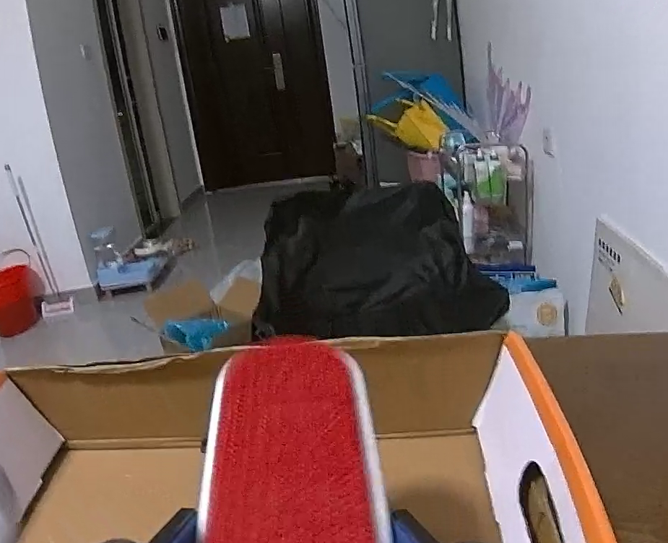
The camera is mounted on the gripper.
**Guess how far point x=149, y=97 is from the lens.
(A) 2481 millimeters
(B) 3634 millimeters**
B

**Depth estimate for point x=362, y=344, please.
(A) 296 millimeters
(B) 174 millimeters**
A

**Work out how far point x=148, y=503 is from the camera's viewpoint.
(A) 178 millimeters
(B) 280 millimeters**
B

